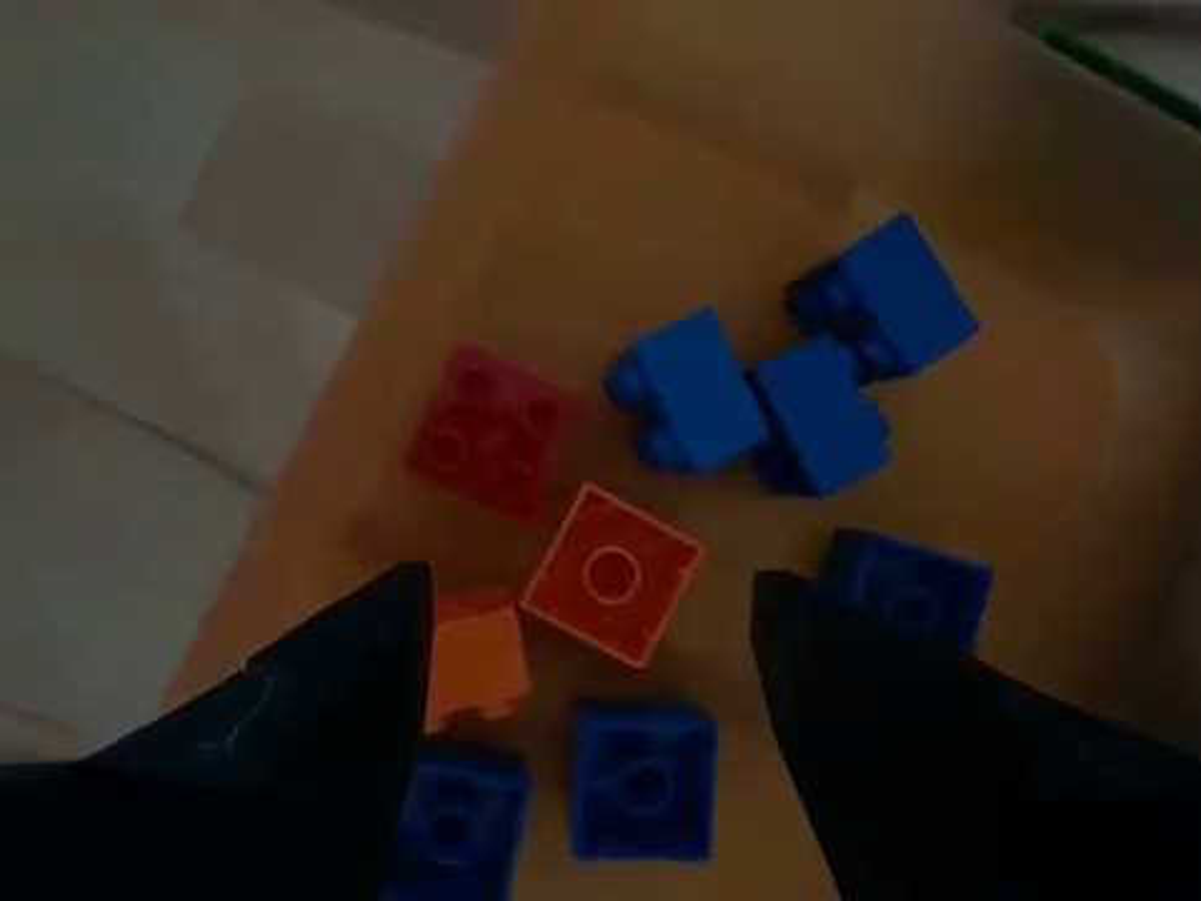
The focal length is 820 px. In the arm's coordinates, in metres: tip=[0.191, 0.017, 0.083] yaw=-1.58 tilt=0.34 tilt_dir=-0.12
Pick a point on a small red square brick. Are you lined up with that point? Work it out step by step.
Small red square brick: pixel (611, 574)
Going straight down, the gripper lands at: (557, 526)
Error right in the picture ≈ 0.013 m
Error up in the picture ≈ -0.011 m
Picture right, in the arm's axes = (cos(yaw), sin(yaw)) = (cos(-1.58), sin(-1.58)) = (-0.009, -1.000)
Picture up, in the arm's axes = (-sin(yaw), cos(yaw)) = (1.000, -0.009)
Move = error right × picture right + error up × picture up = 0.013 × (-0.009, -1.000) + (-0.011) × (1.000, -0.009) = (-0.011, -0.013) m
Goal = tip + move = (0.191, 0.017) + (-0.011, -0.013) = (0.180, 0.004) m
Distance to move = √((-0.011)² + (-0.013)²) = 0.017 m
Lined up (within 0.02 m)? 0.017 < 0.02, so yes
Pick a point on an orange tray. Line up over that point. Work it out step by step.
Orange tray: pixel (1119, 376)
Going straight down, the gripper lands at: (557, 526)
Error right in the picture ≈ 0.153 m
Error up in the picture ≈ 0.038 m
Picture right, in the arm's axes = (cos(yaw), sin(yaw)) = (cos(-1.58), sin(-1.58)) = (-0.009, -1.000)
Picture up, in the arm's axes = (-sin(yaw), cos(yaw)) = (1.000, -0.009)
Move = error right × picture right + error up × picture up = 0.153 × (-0.009, -1.000) + 0.038 × (1.000, -0.009) = (0.037, -0.153) m
Goal = tip + move = (0.191, 0.017) + (0.037, -0.153) = (0.228, -0.136) m
Distance to move = √(0.037² + (-0.153)²) = 0.157 m
Already lined up (within 0.02 m)? 0.157 ≥ 0.02, so no
